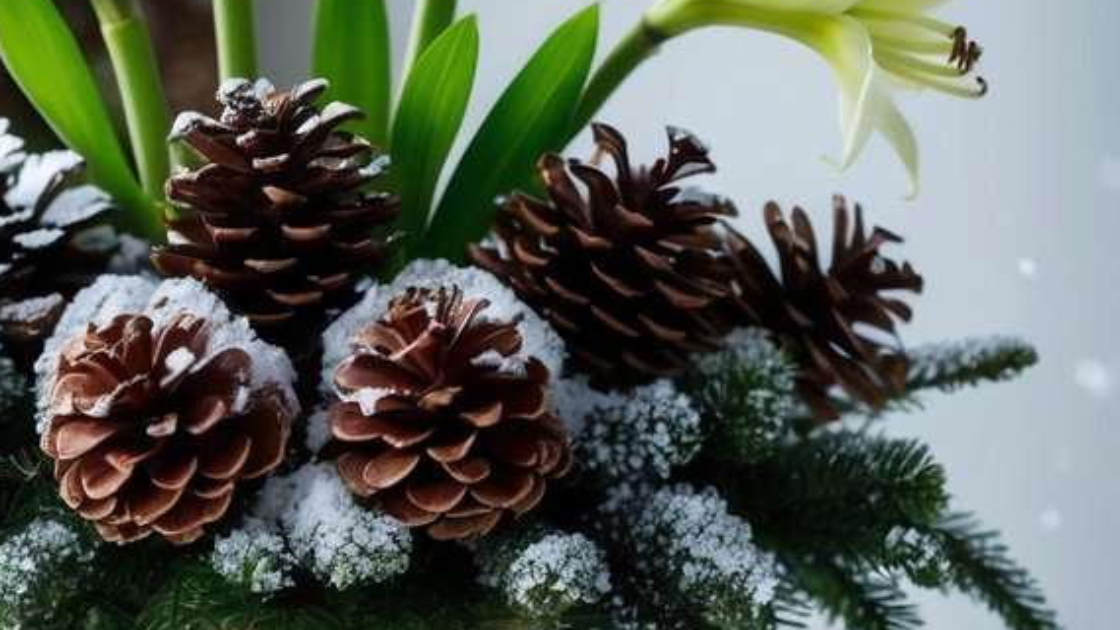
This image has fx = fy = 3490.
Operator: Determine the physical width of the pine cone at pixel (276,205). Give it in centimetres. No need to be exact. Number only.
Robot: 7
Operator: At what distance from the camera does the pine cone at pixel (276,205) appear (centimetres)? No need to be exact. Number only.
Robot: 108
